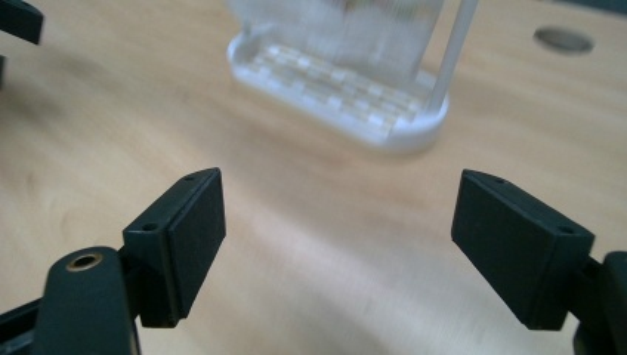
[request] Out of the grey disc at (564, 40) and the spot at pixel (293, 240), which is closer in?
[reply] the spot at pixel (293, 240)
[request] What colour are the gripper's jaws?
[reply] The gripper's jaws are black.
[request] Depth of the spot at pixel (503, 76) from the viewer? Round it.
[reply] 10 in
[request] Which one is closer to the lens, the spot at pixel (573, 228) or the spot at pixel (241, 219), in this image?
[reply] the spot at pixel (573, 228)
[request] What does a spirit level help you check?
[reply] Whether a surface is level or upright
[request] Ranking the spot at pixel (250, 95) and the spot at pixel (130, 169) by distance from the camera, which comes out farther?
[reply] the spot at pixel (250, 95)
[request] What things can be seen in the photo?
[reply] Gripper jaws, a table, a blurry holder with a base, a round disc
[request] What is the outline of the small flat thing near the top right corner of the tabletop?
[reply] Round, like a circle
